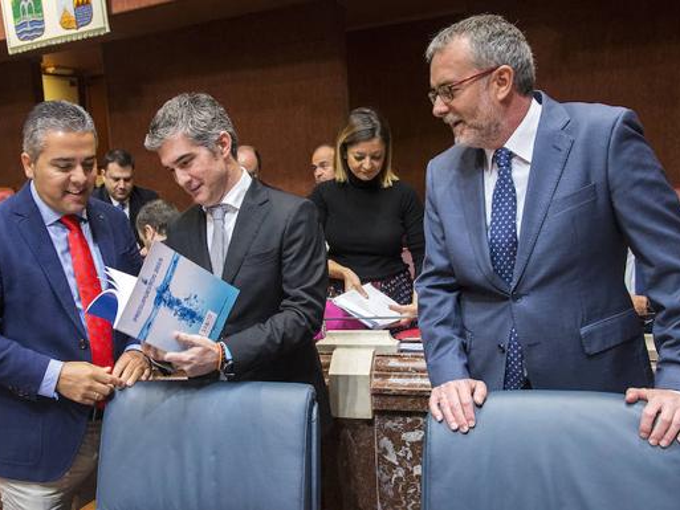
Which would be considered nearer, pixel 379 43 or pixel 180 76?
pixel 180 76

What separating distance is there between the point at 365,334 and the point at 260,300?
51 centimetres

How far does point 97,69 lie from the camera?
8.98 metres

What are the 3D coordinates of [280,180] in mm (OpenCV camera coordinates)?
(-504, -625, 5418)

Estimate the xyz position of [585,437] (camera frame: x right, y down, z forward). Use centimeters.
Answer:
(38, 28, 102)

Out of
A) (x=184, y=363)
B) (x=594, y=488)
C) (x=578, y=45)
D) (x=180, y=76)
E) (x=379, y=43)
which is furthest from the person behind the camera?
(x=379, y=43)

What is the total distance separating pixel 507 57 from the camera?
1.15 m

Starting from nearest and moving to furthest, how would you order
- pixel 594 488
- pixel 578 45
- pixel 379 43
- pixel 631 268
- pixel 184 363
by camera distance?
1. pixel 594 488
2. pixel 184 363
3. pixel 631 268
4. pixel 578 45
5. pixel 379 43

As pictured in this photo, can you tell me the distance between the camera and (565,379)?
3.87ft

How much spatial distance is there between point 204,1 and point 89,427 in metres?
3.97

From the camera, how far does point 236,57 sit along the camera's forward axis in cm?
538

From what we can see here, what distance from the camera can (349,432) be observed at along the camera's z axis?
4.96 ft

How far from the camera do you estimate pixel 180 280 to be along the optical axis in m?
1.14

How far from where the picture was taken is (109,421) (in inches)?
50.1

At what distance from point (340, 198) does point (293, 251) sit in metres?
1.30

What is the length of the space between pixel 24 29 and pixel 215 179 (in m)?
4.61

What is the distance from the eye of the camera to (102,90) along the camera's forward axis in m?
9.52

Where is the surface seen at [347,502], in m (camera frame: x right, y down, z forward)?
(0.02, 0.58, 1.52)

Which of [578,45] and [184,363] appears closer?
[184,363]

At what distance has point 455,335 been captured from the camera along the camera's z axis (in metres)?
1.22

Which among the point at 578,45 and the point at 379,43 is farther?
the point at 379,43

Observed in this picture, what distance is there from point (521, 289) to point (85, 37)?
464 cm

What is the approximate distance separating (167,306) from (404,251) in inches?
83.8
